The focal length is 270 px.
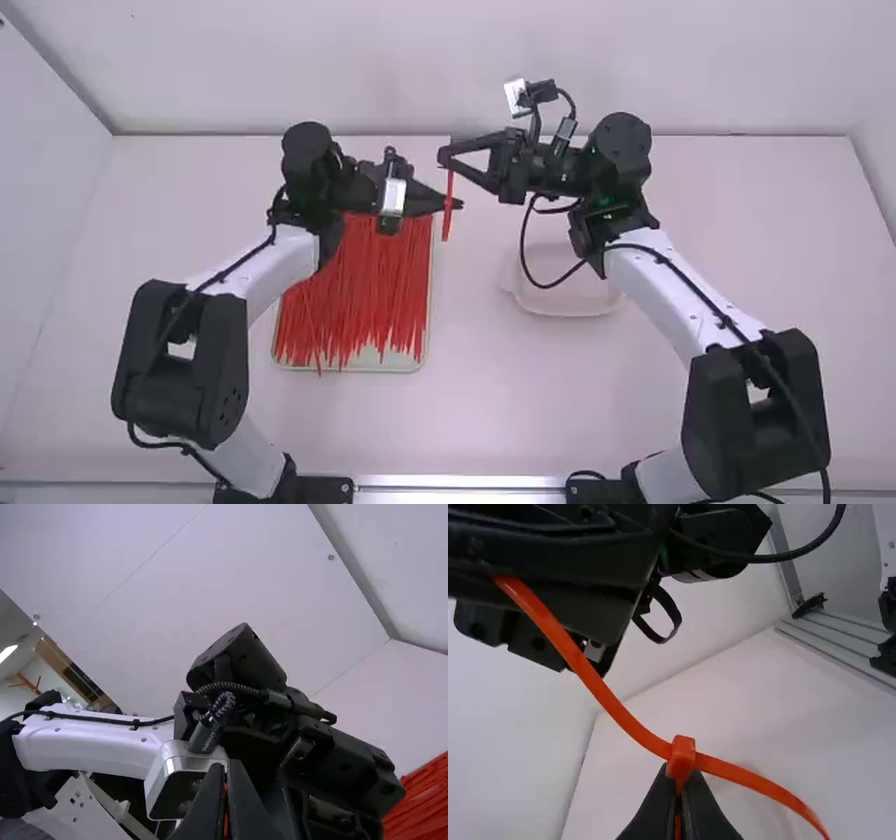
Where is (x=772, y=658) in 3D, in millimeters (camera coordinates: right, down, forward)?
(258, -45, 746)

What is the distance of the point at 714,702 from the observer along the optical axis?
69.6 centimetres

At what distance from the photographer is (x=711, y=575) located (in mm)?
201

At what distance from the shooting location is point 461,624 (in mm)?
118

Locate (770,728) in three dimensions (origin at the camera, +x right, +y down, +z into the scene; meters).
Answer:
(0.178, 0.105, 0.526)

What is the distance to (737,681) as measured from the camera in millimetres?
728

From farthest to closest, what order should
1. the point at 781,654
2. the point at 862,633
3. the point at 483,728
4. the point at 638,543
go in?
1. the point at 781,654
2. the point at 862,633
3. the point at 483,728
4. the point at 638,543

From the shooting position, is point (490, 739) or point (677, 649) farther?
point (677, 649)

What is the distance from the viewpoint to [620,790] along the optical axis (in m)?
0.58

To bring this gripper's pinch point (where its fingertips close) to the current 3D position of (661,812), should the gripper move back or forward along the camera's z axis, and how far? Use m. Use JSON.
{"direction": "back", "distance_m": 0.034}

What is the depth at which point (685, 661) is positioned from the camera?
0.94 metres

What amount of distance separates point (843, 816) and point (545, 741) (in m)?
0.62

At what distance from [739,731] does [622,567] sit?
1.679 feet

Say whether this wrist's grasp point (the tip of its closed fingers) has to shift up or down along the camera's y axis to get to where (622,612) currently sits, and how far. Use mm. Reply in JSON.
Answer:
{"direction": "up", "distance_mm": 59}

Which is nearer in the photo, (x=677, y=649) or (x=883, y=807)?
(x=883, y=807)

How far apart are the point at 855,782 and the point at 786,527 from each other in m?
0.69

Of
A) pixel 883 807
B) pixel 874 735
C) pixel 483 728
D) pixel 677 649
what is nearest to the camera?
pixel 883 807

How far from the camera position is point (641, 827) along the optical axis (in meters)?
0.06

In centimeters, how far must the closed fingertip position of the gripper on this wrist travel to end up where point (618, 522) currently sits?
9.1

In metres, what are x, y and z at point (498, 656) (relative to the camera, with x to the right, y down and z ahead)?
(-0.435, -0.043, 0.656)

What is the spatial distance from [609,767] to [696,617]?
518mm

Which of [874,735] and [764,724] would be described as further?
[764,724]

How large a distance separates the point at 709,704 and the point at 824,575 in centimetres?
53.4

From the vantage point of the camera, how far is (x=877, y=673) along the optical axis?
484 millimetres

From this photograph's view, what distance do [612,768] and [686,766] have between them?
0.63 metres

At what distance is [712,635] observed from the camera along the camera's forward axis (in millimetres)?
914

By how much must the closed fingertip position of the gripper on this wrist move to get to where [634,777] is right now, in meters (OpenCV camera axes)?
(-0.095, 0.188, 0.496)
